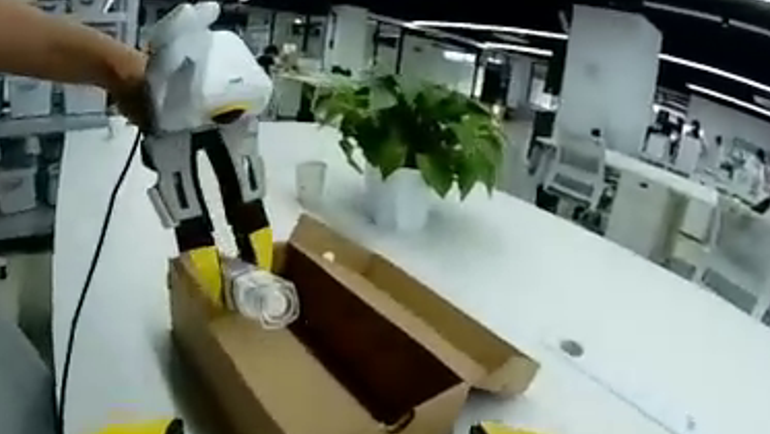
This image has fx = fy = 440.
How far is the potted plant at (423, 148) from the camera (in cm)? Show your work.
Actual span ≈ 24.0 cm
Opposite edges: (386, 76), (446, 192)
Span in the image = √((446 - 386)² + (192 - 76)²) = 131 px
Distance = focal length · actual span / span in the image = 440 · 24.0 / 131 = 80.6 cm
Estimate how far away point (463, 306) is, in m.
0.604
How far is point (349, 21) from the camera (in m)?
6.017
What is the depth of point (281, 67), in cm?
601.3
